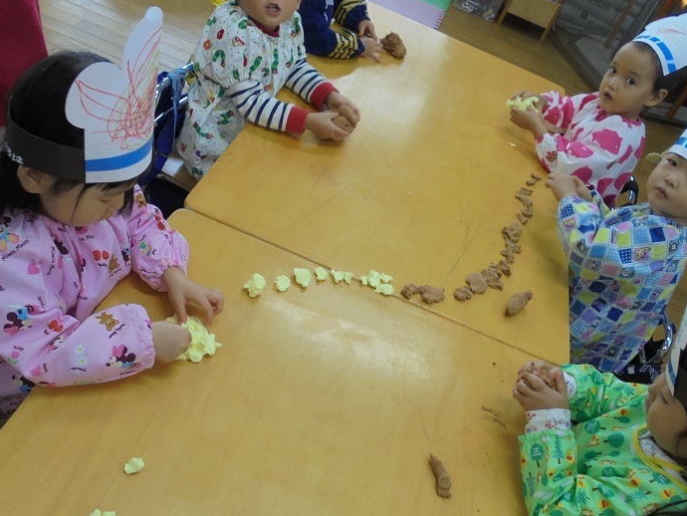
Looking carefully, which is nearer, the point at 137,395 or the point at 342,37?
the point at 137,395

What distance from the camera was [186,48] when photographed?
320 centimetres

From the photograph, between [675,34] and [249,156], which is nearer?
[249,156]

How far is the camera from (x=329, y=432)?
0.91 meters

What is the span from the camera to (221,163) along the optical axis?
1.30 meters

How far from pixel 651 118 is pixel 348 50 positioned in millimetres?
3727

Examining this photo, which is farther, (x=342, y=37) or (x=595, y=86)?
(x=595, y=86)

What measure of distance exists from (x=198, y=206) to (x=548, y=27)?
471cm

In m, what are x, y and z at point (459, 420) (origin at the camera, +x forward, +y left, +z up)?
(1.01, -0.21, -0.30)

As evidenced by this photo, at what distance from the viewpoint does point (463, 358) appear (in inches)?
43.6

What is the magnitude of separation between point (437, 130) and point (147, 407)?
3.87ft

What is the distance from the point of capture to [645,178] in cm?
371

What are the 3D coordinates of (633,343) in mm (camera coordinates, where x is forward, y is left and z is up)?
(1593, -852, -250)

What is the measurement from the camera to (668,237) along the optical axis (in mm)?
1363

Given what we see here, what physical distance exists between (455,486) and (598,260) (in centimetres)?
76

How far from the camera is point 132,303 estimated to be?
3.14 ft

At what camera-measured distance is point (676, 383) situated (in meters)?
0.88

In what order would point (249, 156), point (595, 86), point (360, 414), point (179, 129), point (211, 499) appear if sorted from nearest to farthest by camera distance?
1. point (211, 499)
2. point (360, 414)
3. point (249, 156)
4. point (179, 129)
5. point (595, 86)

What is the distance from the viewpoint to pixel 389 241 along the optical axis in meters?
1.28

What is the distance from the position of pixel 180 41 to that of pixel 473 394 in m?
2.92

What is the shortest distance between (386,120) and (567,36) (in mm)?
4166

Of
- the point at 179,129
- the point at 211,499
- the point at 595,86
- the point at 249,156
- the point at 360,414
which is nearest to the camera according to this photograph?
the point at 211,499

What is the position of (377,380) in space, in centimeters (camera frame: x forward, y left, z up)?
(101, -6, -22)
